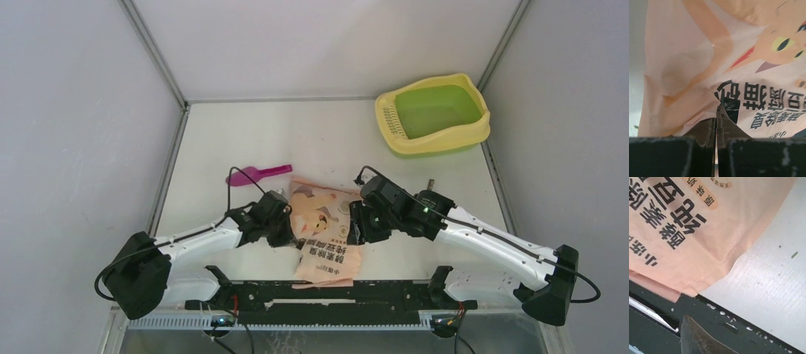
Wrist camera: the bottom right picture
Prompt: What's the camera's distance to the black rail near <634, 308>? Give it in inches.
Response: approximately 13.2 in

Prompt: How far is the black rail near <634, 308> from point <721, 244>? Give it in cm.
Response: approximately 15.8 cm

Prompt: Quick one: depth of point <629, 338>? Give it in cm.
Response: approximately 35.1 cm

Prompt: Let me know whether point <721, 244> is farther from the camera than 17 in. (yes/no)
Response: no

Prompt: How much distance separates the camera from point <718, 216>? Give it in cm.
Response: approximately 24.7 cm

